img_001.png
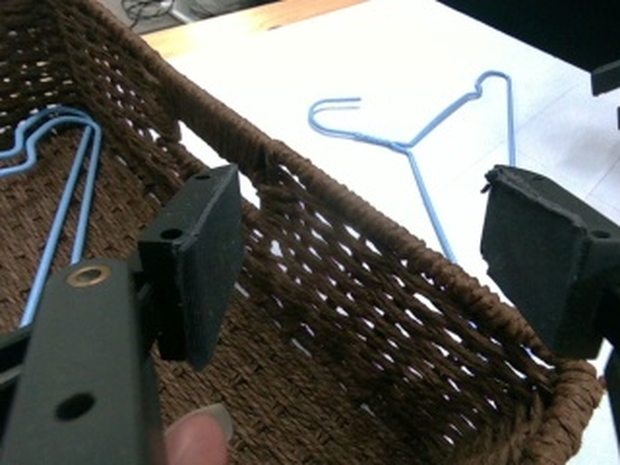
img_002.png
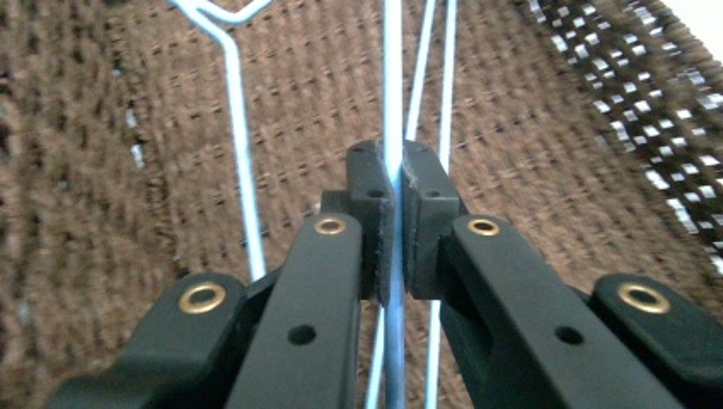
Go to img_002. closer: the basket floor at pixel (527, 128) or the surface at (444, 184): the surface at (444, 184)
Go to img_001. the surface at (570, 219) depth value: 80 millimeters
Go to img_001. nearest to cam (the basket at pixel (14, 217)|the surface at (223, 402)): the surface at (223, 402)
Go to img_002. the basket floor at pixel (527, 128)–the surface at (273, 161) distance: 144 millimeters
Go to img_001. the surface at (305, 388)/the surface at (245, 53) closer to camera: the surface at (305, 388)
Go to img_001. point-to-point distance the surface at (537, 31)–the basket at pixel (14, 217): 850 millimeters
